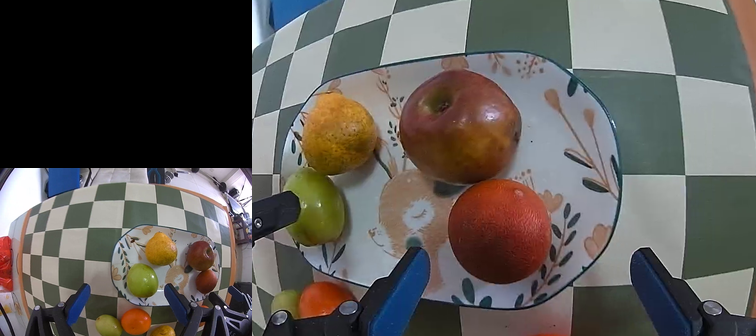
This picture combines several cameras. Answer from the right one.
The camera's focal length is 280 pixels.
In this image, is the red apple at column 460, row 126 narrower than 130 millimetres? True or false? true
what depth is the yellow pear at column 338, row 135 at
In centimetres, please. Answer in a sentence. The distance between the lens and the yellow pear at column 338, row 135 is 14.0 centimetres.
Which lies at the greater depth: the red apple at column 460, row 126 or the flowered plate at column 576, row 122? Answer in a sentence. Of the pair the red apple at column 460, row 126 and the flowered plate at column 576, row 122, the one farther out is the flowered plate.
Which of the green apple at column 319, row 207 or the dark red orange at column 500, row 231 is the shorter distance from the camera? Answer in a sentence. Looking at the green apple at column 319, row 207 and the dark red orange at column 500, row 231, the camera sits closer to the dark red orange.
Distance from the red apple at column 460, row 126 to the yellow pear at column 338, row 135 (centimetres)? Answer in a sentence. Taking depth into account, the yellow pear at column 338, row 135 and the red apple at column 460, row 126 are 8.9 centimetres apart.
